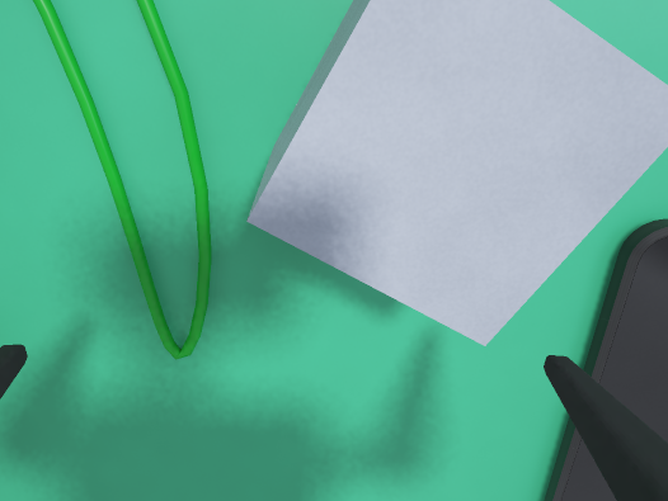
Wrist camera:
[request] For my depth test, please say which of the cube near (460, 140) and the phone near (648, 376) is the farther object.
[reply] the phone
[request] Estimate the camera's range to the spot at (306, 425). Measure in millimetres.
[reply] 182 millimetres
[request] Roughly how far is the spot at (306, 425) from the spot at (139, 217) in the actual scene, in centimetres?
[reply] 9.4 centimetres
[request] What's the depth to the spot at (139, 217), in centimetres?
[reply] 14.6 centimetres
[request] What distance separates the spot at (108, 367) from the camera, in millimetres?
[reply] 170 millimetres
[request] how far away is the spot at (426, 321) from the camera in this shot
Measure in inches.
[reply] 6.4 inches
